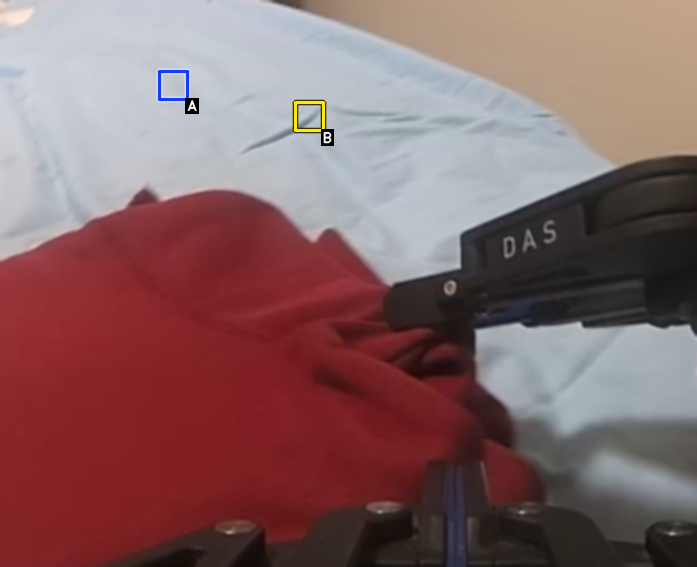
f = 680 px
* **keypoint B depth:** 57.0 cm
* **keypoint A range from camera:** 67.4 cm
